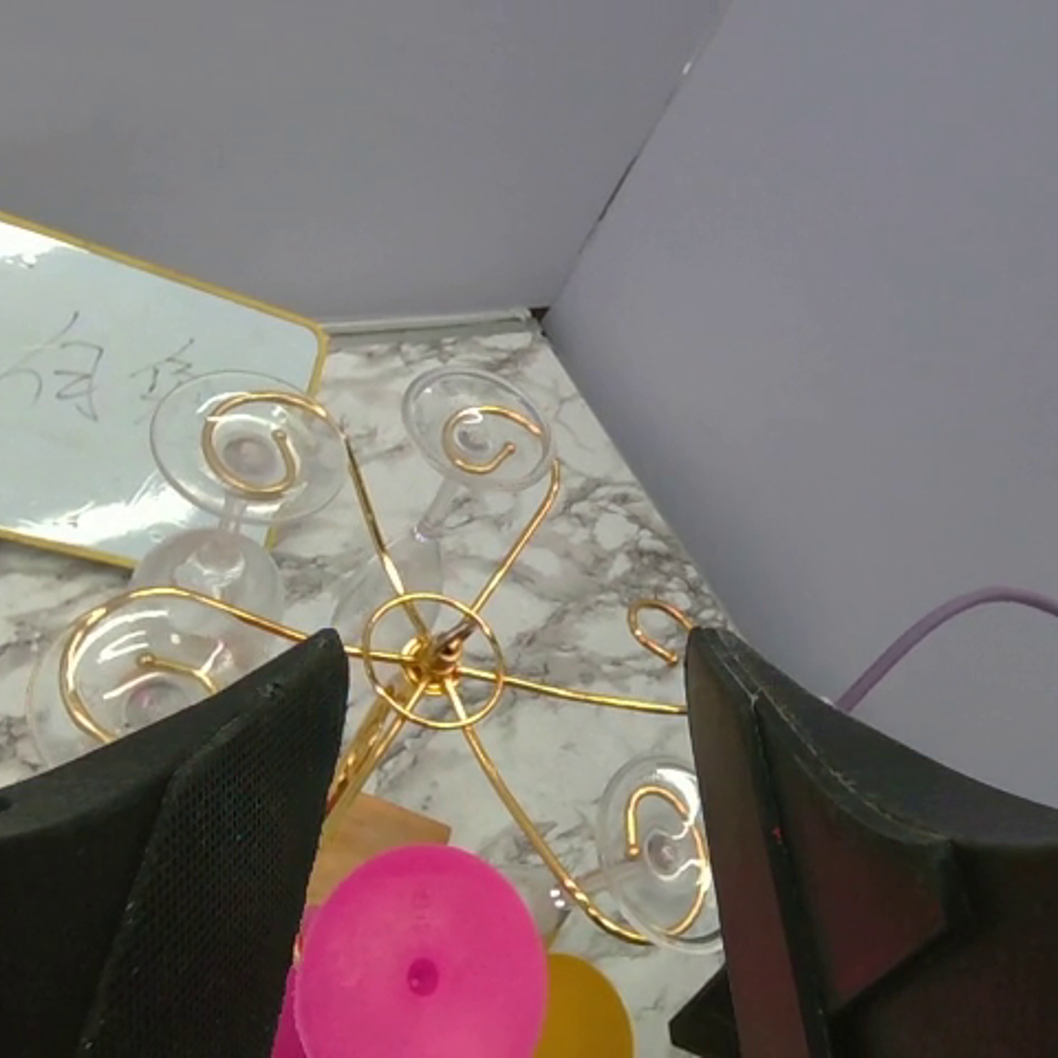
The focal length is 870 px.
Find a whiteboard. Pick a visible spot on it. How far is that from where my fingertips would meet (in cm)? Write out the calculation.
Where the fingertips would meet: pixel (517, 648), depth ≈ 14.9 cm
Whiteboard: pixel (14, 351), depth ≈ 57.8 cm
Ahead = object depth - fingertip depth = 57.8 - 14.9 = 42.9 cm
Right of the fingertips ≈ -36.1 cm
Down from the fingertips ≈ -14.6 cm
Straight-line distance = √(ahead² + right² + down²) = √(42.9² + (-36.1)² + (-14.6)²) = 57.9 cm
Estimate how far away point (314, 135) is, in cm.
68.4
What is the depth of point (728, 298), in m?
0.858
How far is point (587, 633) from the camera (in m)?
0.789
